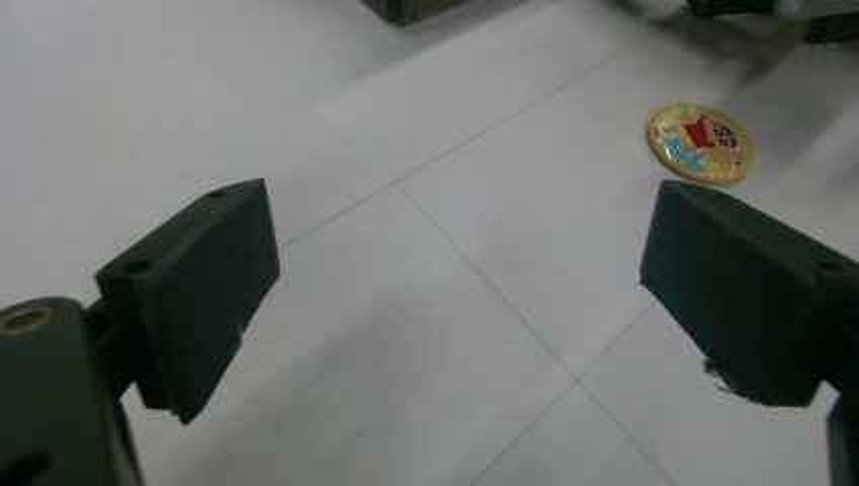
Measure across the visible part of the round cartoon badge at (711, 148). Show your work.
Actual size: about 4.4 cm
Edges: (650, 122), (751, 165)
Apparent size = sqrt((751 - 650)^2 + (165 - 122)^2) = 110 px
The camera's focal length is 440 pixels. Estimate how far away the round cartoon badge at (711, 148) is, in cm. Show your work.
Depth = focal length * actual size / apparent size = 440 * 4.4 / 110 = 17.6 cm
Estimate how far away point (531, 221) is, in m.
0.164
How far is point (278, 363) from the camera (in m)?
0.130
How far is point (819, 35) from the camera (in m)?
0.196
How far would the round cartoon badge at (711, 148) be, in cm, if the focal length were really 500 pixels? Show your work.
Depth = focal length * actual size / apparent size = 500 * 4.4 / 110 = 20.0 cm
